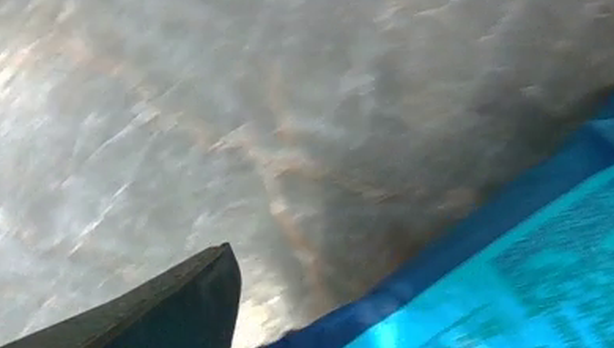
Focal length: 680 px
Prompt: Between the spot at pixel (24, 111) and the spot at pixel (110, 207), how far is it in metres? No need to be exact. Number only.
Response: 0.03

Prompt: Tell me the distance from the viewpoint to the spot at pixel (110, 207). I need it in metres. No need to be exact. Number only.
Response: 0.21

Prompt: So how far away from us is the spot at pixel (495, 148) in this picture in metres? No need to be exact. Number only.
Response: 0.20

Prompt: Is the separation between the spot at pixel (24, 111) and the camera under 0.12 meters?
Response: No.

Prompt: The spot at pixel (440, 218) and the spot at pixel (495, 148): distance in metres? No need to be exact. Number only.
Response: 0.03

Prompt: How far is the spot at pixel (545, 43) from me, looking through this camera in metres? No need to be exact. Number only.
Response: 0.20

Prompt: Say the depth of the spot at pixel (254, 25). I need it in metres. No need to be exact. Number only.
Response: 0.20

